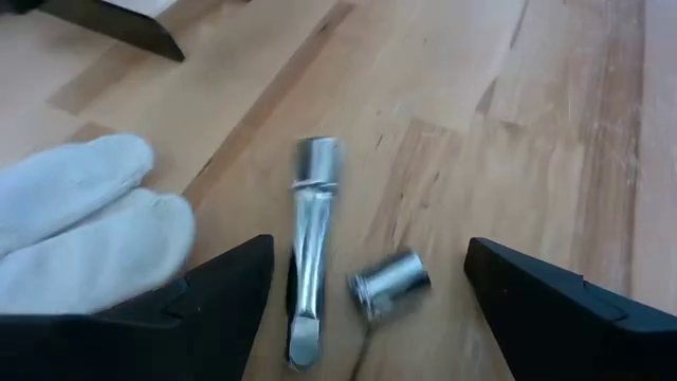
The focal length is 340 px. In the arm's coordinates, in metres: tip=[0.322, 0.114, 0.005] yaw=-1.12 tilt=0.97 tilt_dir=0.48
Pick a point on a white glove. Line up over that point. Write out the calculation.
White glove: at (97, 236)
Going straight down, the gripper lands at: (373, 256)
Gap right in the image ≈ -0.087 m
Gap up in the image ≈ 0.003 m
Image right, in the arm's axes = (cos(yaw), sin(yaw)) = (cos(-1.12), sin(-1.12)) = (0.436, -0.900)
Image up, in the arm's axes = (-sin(yaw), cos(yaw)) = (0.900, 0.436)
Move = gap right * image right + gap up * image up = -0.087 * (0.436, -0.900) + 0.003 * (0.900, 0.436) = (-0.035, 0.080) m
Target = tip + move = (0.322, 0.114) + (-0.035, 0.080) = (0.287, 0.194) m
Length of the move = sqrt((-0.035)^2 + 0.080^2) = 0.087 m
Lined up before the move (within 0.02 m)? 0.087 >= 0.02, so no
